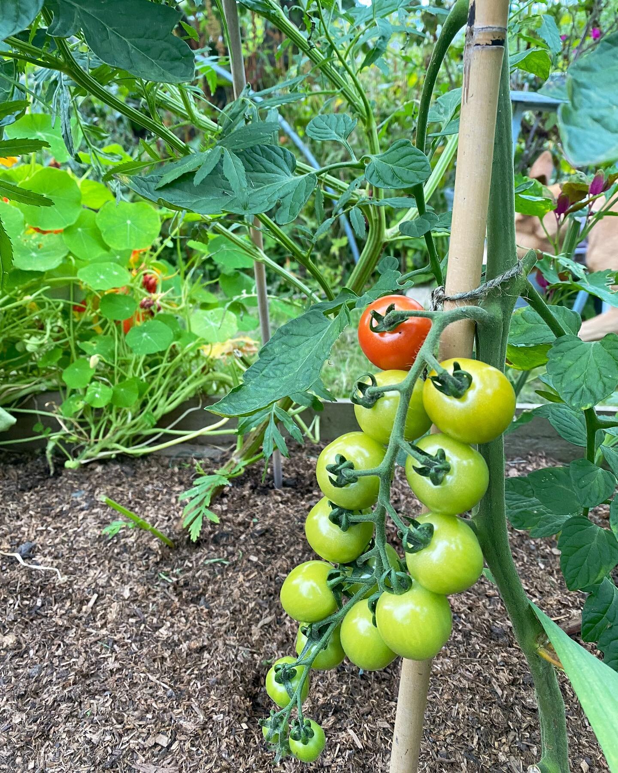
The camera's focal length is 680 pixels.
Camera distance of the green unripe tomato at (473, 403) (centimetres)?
roughly 23 cm
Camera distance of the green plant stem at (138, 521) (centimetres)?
roughly 60 cm
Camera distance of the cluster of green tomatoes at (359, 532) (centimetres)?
roughly 27 cm
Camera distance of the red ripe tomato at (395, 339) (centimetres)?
roughly 27 cm
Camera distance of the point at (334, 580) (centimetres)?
roughly 27 cm
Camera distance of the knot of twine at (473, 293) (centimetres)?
roughly 26 cm
